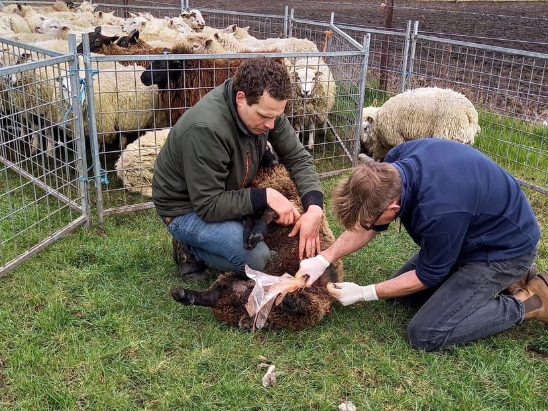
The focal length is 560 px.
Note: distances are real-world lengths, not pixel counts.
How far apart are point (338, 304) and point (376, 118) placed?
3.97 metres

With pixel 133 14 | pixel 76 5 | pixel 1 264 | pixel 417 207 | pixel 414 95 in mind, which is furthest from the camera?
pixel 76 5

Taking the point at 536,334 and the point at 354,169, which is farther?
the point at 536,334

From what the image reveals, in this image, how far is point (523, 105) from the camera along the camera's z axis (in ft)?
31.2

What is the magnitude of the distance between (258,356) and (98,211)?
254 centimetres

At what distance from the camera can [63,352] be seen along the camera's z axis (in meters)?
3.51

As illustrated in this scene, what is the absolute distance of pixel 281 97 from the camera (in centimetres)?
343

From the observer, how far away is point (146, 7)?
1191cm

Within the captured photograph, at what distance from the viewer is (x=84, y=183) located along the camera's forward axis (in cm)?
513

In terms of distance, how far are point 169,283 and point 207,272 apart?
0.30 meters

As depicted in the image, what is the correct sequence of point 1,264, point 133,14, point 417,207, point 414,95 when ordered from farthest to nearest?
point 133,14
point 414,95
point 1,264
point 417,207

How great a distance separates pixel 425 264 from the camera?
3262mm

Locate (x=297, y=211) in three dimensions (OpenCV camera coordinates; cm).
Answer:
(16, 4, 392)

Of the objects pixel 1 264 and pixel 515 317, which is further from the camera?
pixel 1 264

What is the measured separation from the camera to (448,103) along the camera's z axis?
670 centimetres

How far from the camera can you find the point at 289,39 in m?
8.74

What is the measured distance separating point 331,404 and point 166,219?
72.5 inches

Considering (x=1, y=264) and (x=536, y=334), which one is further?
(x=1, y=264)

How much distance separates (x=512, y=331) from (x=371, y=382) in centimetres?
119

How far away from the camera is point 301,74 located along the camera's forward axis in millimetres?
6906

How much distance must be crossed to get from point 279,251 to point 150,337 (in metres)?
1.06

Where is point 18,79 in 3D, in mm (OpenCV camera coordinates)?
(-2930, -1446, 6615)

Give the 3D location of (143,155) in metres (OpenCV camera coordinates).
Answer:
(-1.41, -0.54, 6.13)
